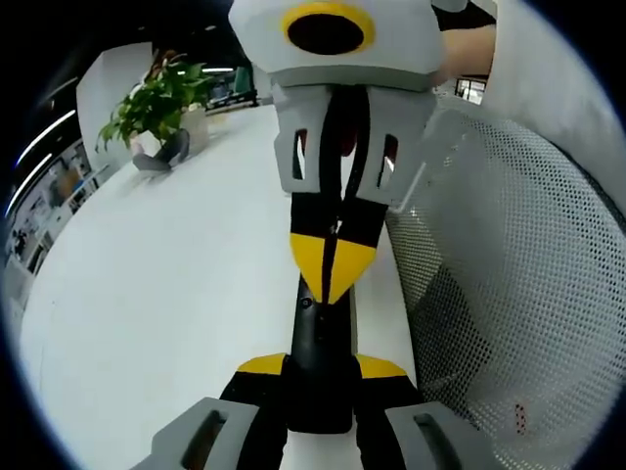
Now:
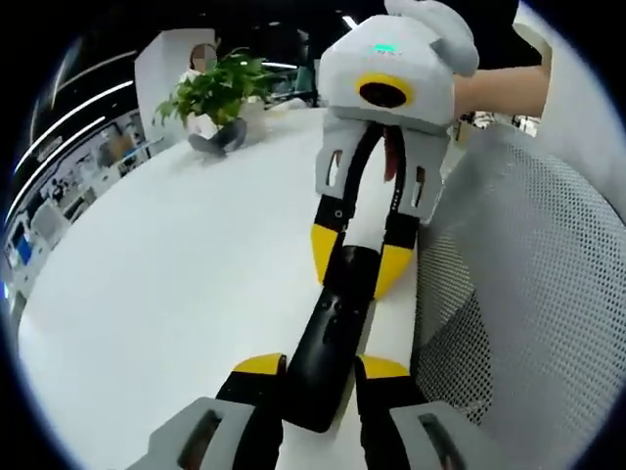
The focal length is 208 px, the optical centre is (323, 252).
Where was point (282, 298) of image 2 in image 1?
[260, 308]
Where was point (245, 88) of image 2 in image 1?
[184, 97]
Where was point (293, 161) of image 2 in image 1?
[241, 163]
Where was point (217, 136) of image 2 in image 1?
[161, 152]
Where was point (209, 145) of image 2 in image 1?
[154, 162]
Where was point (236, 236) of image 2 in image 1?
[197, 252]
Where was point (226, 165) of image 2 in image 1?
[174, 180]
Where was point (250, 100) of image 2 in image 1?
[191, 108]
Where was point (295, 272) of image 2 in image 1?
[268, 278]
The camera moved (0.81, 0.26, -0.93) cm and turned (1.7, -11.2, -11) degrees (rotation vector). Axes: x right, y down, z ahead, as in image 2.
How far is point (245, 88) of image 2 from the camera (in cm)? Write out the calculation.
Same point in image 1: (184, 97)
Lens distortion: too large to triangulate
Estimated depth ~ 40.7 cm
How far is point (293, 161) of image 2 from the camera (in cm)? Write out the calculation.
Same point in image 1: (241, 163)
Lens distortion: too large to triangulate
Estimated depth ~ 38.3 cm
